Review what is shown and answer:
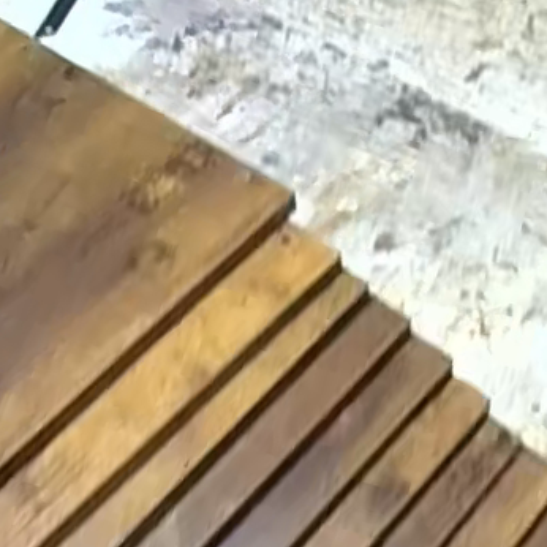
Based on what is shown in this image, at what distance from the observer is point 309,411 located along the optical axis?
384 millimetres

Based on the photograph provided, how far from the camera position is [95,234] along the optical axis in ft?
1.353

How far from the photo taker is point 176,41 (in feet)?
2.242

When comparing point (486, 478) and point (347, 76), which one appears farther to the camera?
point (347, 76)

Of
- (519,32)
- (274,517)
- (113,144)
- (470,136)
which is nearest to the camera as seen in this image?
(274,517)

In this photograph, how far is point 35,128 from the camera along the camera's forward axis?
0.457m

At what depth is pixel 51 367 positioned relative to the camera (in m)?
0.370

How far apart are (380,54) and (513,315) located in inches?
9.99

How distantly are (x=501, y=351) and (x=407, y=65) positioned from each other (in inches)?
10.13

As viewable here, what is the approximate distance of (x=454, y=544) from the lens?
1.278 ft

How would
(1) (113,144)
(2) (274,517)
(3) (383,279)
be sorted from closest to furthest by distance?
(2) (274,517)
(1) (113,144)
(3) (383,279)

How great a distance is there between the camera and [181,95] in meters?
0.648

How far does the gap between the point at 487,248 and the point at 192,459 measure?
246 mm

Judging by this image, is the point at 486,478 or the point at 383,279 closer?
the point at 486,478

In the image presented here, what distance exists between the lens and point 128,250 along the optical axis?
40.4cm

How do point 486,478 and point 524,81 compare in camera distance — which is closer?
point 486,478

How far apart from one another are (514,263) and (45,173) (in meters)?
0.265

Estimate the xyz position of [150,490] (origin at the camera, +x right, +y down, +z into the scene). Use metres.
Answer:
(-0.047, 0.084, 0.357)

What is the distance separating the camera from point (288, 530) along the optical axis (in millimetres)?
370

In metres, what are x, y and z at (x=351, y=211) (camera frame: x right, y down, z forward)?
(0.048, -0.038, 0.564)

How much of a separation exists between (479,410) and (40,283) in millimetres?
200

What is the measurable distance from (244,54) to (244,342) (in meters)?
0.338

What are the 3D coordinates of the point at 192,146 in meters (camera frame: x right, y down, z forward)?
(-0.039, -0.061, 0.438)
